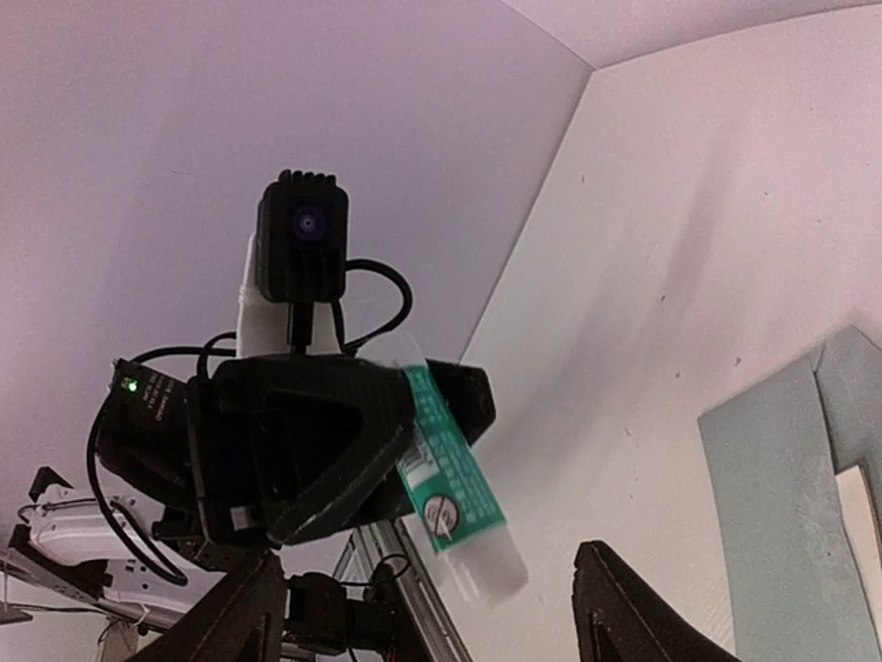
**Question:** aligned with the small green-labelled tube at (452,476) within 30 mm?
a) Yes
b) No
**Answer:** a

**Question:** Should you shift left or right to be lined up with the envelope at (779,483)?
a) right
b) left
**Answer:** a

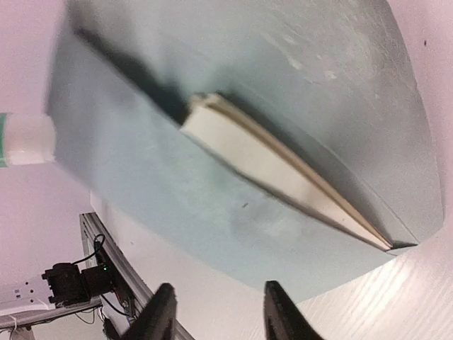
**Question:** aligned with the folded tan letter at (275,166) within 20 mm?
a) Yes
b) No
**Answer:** b

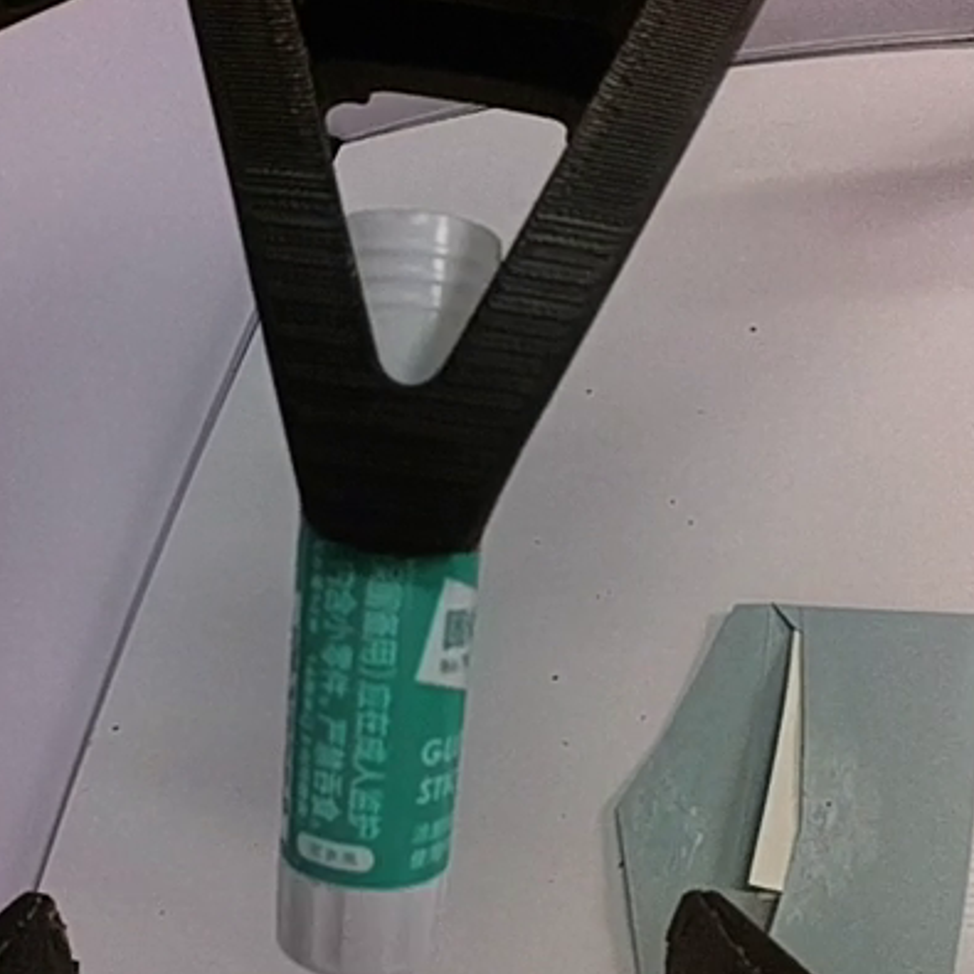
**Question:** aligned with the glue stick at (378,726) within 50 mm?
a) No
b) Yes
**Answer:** b

